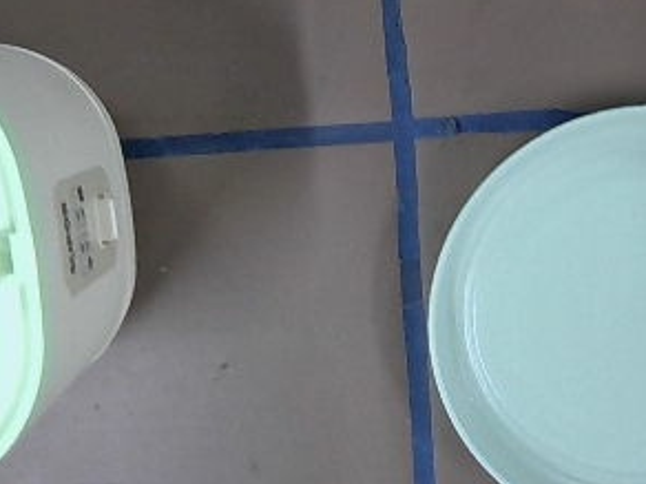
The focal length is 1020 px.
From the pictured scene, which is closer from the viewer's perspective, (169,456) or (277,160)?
(277,160)

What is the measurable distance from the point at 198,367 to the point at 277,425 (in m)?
0.048

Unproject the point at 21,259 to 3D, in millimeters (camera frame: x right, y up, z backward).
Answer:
(-97, -5, -337)

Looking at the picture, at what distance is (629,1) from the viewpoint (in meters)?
0.458

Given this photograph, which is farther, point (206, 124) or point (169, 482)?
point (169, 482)

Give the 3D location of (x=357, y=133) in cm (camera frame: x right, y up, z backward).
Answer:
(1.6, 5.1, -48.3)

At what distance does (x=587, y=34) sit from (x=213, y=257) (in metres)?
0.207

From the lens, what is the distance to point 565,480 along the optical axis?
0.495m

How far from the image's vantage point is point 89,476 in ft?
1.733

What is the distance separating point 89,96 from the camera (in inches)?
17.90

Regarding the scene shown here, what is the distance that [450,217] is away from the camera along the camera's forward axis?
0.486 m

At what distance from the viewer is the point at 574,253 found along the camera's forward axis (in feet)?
1.552

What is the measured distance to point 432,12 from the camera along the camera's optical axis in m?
0.468

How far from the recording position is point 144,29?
483 mm

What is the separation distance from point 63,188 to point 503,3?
218mm

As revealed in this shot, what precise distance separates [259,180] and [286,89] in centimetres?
4.5

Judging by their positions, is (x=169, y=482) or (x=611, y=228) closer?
(x=611, y=228)

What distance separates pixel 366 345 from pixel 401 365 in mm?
20

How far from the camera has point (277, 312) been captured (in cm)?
50.3

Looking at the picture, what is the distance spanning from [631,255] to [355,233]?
0.425ft

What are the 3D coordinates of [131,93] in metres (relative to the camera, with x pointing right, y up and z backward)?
(-0.092, 0.071, -0.489)
